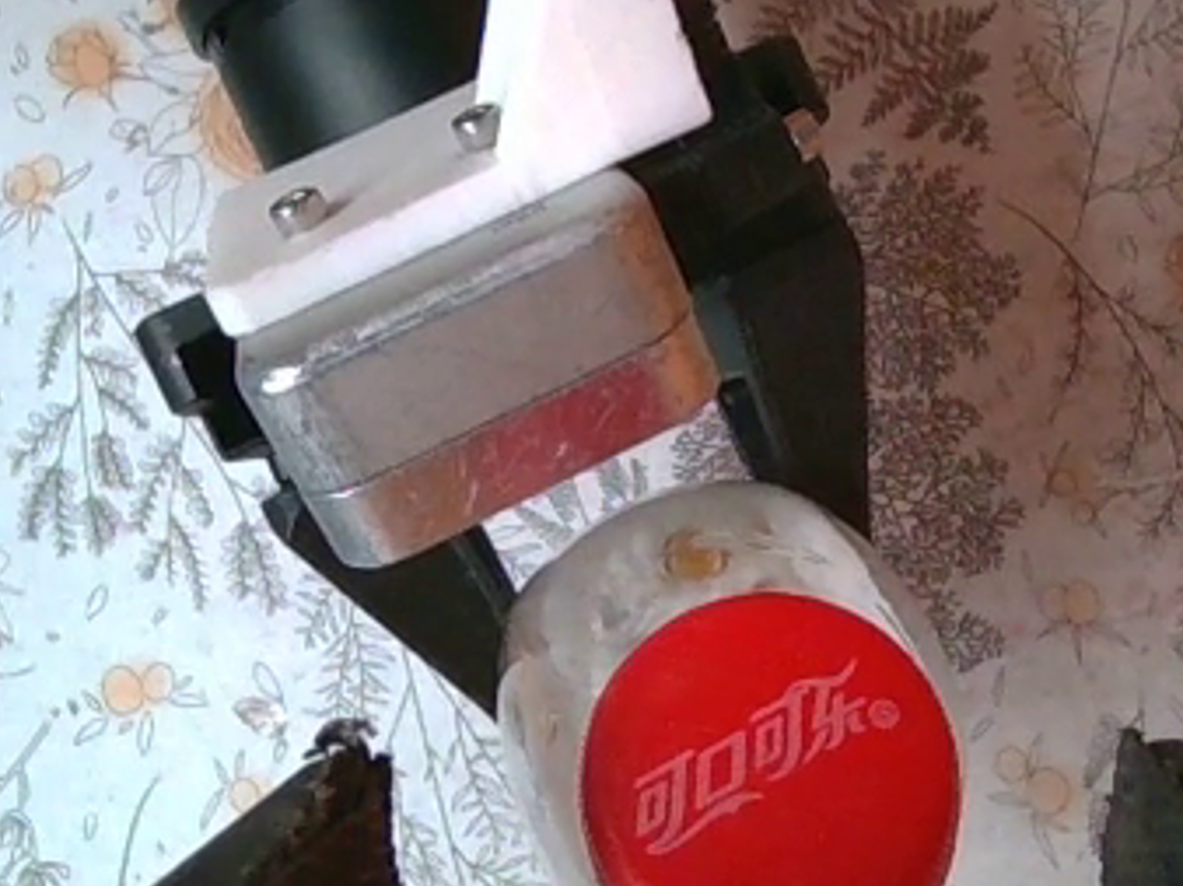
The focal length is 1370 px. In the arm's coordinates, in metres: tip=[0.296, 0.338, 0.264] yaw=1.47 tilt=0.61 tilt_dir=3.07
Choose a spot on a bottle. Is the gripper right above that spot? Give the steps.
Bottle: at (768, 702)
Where the gripper would land: (757, 738)
Offset right in the image ≈ 0.002 m
Offset up in the image ≈ 0.004 m
Image right, in the arm's axes = (cos(yaw), sin(yaw)) = (cos(1.47), sin(1.47)) = (0.101, 0.995)
Image up, in the arm's axes = (-sin(yaw), cos(yaw)) = (-0.995, 0.101)
Move = offset right * image right + offset up * image up = 0.002 * (0.101, 0.995) + 0.004 * (-0.995, 0.101) = (-0.004, 0.002) m
Target = tip + move = (0.296, 0.338) + (-0.004, 0.002) = (0.292, 0.340) m
Distance to move = sqrt((-0.004)^2 + 0.002^2) = 0.004 m
Lined up (within 0.02 m)? 0.004 < 0.02, so yes
